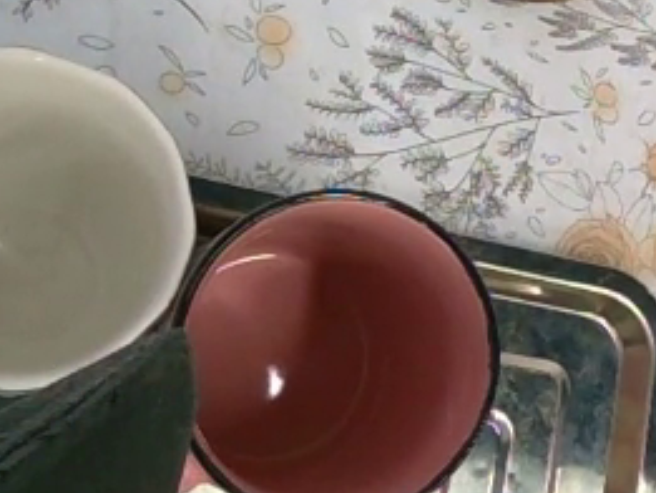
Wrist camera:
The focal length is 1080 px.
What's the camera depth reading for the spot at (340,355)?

40.1 centimeters.

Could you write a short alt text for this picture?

A view from above of an empty reddish-pink vessel with a dark rim, next to a white one, by a metallic tray on a floral tablecloth.

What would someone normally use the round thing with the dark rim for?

It looks like a cup or bowl, so it would normally hold a drink or food.

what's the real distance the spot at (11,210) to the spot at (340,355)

12.2 centimeters.

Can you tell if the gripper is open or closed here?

No, too little of the gripper is clearly in view to tell whether it's open or closed.

